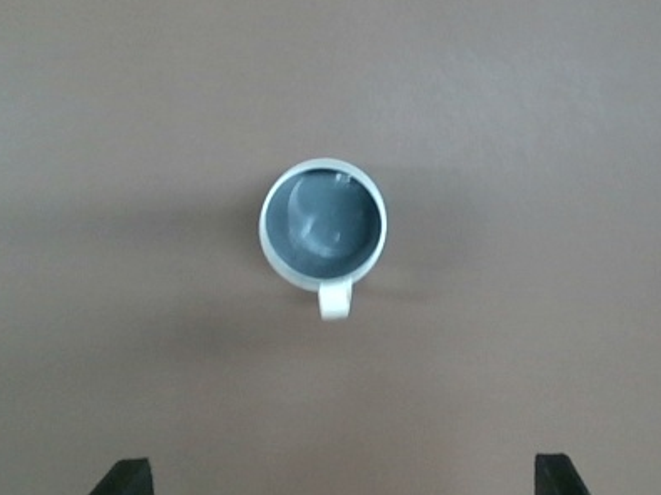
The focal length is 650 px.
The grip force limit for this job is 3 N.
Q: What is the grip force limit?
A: 3 N
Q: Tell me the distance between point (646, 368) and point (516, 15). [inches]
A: 11.9 inches
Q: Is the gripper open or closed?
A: The gripper is open, with its two dark fingers far apart.
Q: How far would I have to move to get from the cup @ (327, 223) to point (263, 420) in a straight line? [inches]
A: 6.9 inches
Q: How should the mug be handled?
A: Grip it gently by the handle or rim and keep it upright.
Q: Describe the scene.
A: A white mug with a blue-grey interior sits on a plain brownish-grey surface, its handle pointing toward the bottom of the photo. Two dark gripper fingertips show at the bottom edge, and soft shadows fall around the mug.
